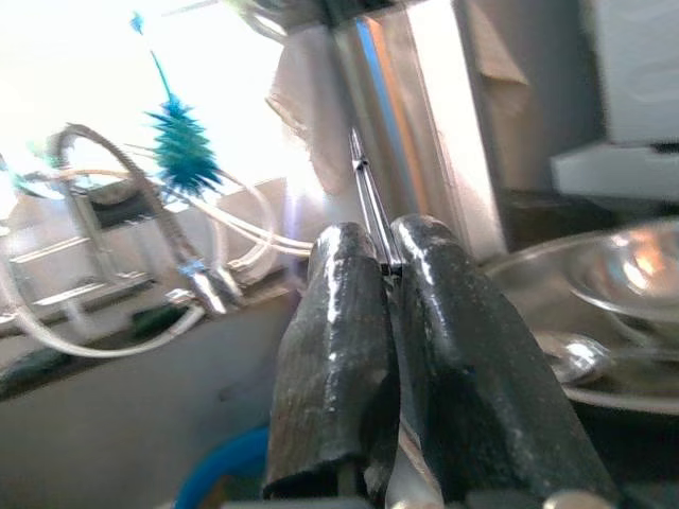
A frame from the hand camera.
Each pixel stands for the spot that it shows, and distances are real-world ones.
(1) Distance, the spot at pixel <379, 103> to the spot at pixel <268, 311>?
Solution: 28.9 centimeters
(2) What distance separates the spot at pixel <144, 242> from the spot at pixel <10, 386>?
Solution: 21.4 centimeters
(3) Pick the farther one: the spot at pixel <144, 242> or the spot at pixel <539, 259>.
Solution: The spot at pixel <144, 242>
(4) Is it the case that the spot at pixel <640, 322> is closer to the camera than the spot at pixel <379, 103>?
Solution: Yes
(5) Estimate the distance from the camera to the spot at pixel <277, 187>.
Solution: 55.0 centimeters
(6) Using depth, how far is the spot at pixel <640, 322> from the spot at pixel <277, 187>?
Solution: 42.4 centimeters
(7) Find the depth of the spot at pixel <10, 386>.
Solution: 47.0 centimeters
